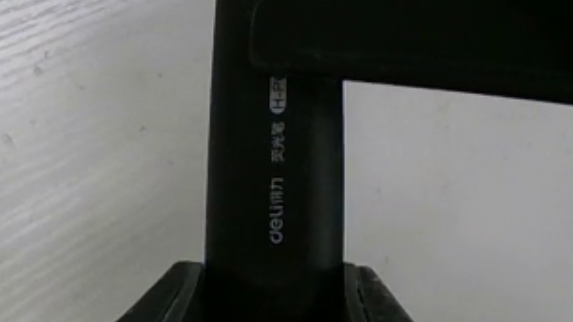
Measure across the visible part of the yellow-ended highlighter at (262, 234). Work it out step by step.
Actual size ≈ 2.6 cm
Edges: (206, 234), (341, 234)
Apparent size = 341 - 206 = 135 px
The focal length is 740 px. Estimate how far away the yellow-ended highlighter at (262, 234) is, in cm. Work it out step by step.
Depth = focal length × actual size / apparent size = 740 × 2.6 / 135 = 14.3 cm
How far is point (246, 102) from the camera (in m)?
0.140
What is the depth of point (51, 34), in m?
0.239
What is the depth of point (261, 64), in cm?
13.5
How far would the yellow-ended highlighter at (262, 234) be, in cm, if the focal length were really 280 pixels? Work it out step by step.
Depth = focal length × actual size / apparent size = 280 × 2.6 / 135 = 5.4 cm
